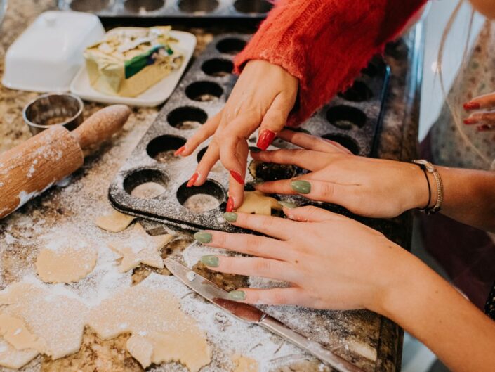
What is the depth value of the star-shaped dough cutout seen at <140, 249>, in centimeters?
61.5 cm
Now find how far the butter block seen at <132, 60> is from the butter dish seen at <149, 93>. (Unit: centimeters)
5.1 cm
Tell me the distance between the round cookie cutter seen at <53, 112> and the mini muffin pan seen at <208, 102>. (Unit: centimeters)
18.3 cm
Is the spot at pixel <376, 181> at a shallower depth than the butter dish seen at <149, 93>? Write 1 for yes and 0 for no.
1
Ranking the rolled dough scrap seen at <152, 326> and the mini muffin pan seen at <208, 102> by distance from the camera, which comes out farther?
the mini muffin pan
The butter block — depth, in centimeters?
75.1 cm
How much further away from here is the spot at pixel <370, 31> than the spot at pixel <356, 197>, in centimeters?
12.0 cm
